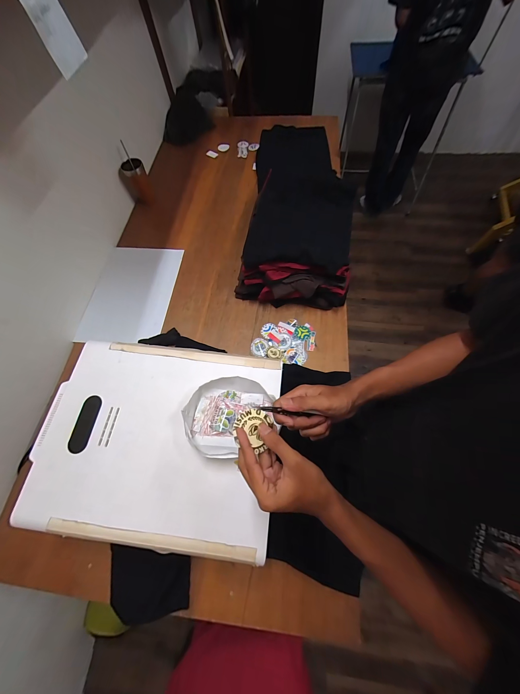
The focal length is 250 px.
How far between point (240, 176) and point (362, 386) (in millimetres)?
1132

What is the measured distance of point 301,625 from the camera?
0.525 meters

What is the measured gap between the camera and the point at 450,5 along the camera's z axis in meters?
1.139

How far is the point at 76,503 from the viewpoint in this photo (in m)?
0.490

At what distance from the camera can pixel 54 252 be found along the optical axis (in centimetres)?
81.8

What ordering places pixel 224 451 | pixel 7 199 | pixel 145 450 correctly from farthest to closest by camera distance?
pixel 7 199 → pixel 145 450 → pixel 224 451

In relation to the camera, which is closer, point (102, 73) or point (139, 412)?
point (139, 412)

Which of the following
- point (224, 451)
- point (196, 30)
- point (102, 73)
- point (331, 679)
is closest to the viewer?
point (224, 451)

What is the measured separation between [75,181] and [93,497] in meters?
0.987

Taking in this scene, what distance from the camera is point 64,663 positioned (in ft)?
3.551

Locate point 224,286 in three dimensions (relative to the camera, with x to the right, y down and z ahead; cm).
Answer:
(-12.5, -21.3, 87.8)

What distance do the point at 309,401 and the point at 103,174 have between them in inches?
44.70

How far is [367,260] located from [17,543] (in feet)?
7.255

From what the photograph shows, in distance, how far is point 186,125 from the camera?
120.6 cm

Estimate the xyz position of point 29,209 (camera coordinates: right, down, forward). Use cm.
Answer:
(-70.3, -41.9, 75.6)

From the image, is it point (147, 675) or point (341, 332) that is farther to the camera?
point (147, 675)

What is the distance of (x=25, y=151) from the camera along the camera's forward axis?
0.720m

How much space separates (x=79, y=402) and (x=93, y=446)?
110 mm

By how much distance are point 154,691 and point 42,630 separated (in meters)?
0.561

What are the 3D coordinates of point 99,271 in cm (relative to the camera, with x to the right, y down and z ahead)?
(-59.1, -27.7, 91.3)

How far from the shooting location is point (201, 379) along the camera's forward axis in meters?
0.588

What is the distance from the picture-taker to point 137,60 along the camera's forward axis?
1008 mm

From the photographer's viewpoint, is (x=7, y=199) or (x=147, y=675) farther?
(x=147, y=675)
